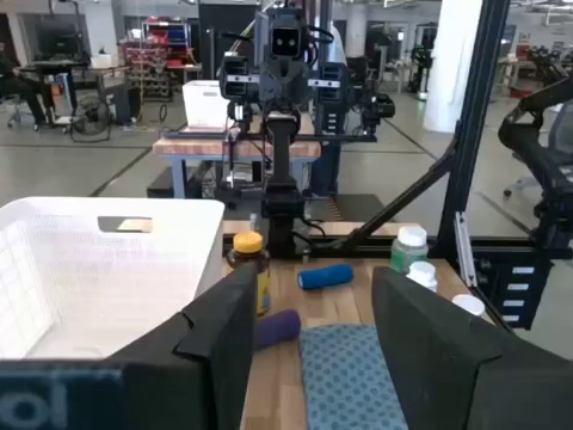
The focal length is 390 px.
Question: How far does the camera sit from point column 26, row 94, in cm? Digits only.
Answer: 536.5

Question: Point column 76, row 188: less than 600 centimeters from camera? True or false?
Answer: true

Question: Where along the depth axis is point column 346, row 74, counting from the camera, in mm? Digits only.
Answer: 614

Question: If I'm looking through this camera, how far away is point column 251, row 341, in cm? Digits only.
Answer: 9.6

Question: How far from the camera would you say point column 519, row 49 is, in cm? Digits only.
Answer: 479.5

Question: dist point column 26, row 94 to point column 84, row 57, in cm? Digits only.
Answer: 94.2

